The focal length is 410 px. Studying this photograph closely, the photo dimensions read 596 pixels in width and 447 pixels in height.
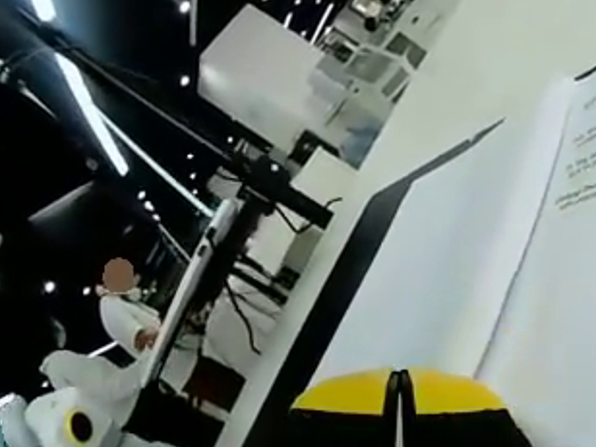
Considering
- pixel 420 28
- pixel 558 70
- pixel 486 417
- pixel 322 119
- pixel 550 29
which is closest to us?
pixel 486 417

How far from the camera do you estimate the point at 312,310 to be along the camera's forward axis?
1.295 feet

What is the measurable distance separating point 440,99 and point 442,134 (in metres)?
0.094

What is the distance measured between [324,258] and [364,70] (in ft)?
10.043

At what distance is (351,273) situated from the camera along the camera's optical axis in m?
0.340

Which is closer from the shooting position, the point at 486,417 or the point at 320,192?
the point at 486,417

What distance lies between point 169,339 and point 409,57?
2.936 meters

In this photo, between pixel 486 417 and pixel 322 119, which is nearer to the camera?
pixel 486 417

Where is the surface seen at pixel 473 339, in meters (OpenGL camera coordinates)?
(0.059, -0.042, -0.130)

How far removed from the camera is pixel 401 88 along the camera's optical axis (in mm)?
3086

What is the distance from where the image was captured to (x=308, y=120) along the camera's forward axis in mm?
4208

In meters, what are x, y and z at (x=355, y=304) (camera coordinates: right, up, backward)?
(0.039, -0.058, -0.286)

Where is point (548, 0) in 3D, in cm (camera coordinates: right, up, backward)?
(19.6, 18.3, -25.1)

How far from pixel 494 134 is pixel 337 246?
26.3cm

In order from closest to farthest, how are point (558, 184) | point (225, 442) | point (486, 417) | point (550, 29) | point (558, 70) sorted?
1. point (486, 417)
2. point (558, 184)
3. point (558, 70)
4. point (550, 29)
5. point (225, 442)

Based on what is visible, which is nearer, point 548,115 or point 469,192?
point 548,115

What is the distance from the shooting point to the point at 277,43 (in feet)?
14.675

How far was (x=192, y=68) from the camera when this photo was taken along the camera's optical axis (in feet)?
15.519

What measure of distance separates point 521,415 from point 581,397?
20mm

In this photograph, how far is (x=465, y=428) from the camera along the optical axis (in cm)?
7.4

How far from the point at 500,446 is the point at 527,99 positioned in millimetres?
206

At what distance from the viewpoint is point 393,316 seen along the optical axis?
21.2 centimetres

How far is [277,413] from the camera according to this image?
1.037 feet
